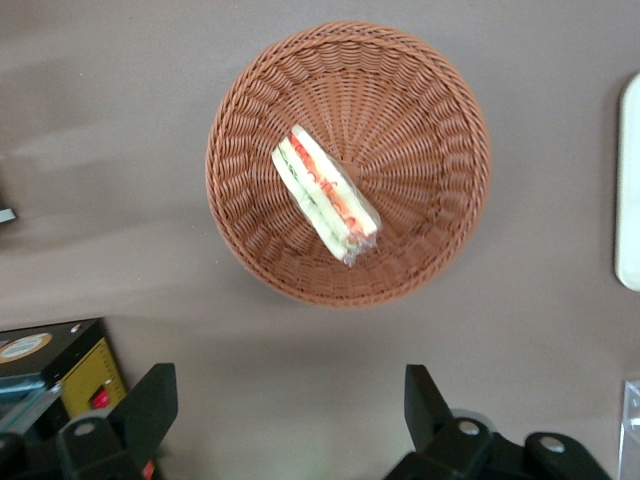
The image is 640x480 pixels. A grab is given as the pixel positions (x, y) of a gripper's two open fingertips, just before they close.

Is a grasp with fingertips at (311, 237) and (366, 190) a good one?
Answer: Yes

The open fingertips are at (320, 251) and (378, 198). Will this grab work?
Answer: Yes

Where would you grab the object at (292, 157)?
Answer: [[307, 233], [364, 184]]

